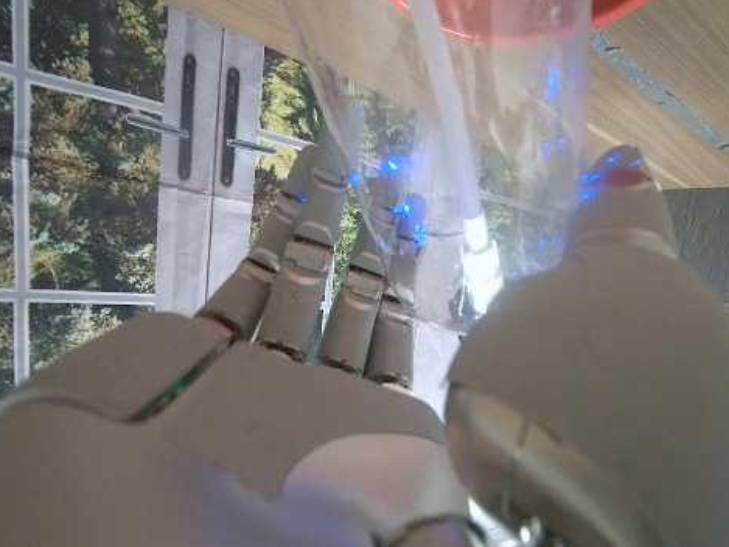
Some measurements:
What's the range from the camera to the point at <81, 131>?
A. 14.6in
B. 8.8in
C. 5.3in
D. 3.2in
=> A
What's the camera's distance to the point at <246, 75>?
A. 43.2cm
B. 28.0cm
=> A
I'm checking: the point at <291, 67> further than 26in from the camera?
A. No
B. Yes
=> A
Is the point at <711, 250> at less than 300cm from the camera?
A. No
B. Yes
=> B
